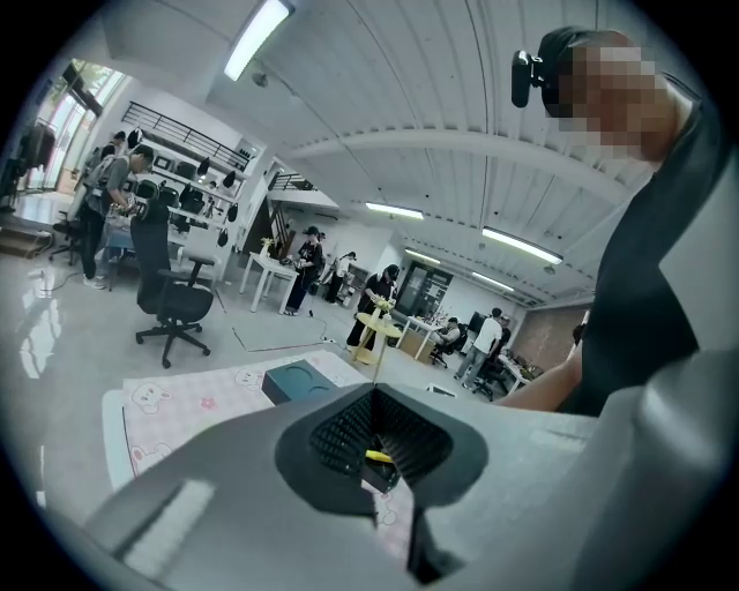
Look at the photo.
Which has more distance from the camera: the container at 296,381 or the spot at 359,156? -> the spot at 359,156
Between the spot at 482,209 and the spot at 487,346, which is at greater depth? -> the spot at 487,346
Which one is closer to the lens, the spot at 215,231 or the spot at 492,358, in this image? -> the spot at 215,231
